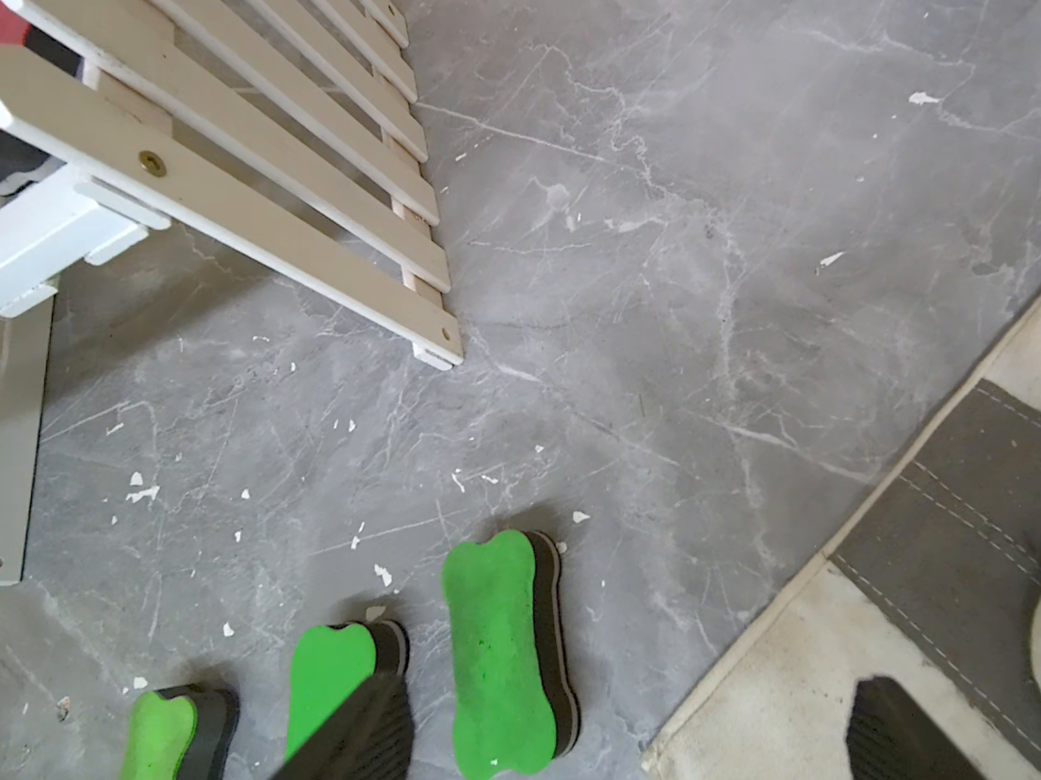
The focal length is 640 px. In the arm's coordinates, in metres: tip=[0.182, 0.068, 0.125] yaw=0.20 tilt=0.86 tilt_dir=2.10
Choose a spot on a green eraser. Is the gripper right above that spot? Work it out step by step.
Green eraser: at (500, 577)
Going straight down, the gripper lands at: (754, 647)
Offset right in the image ~ -0.085 m
Offset up in the image ~ 0.019 m
Image right, in the arm's axes = (cos(yaw), sin(yaw)) = (cos(0.20), sin(0.20)) = (0.980, 0.199)
Image up, in the arm's axes = (-sin(yaw), cos(yaw)) = (-0.199, 0.980)
Move = offset right * image right + offset up * image up = -0.085 * (0.980, 0.199) + 0.019 * (-0.199, 0.980) = (-0.087, 0.002) m
Target = tip + move = (0.182, 0.068) + (-0.087, 0.002) = (0.095, 0.070) m
Length of the move = sqrt((-0.087)**2 + 0.002**2) = 0.087 m
Lined up (within 0.02 m)? 0.087 >= 0.02, so no
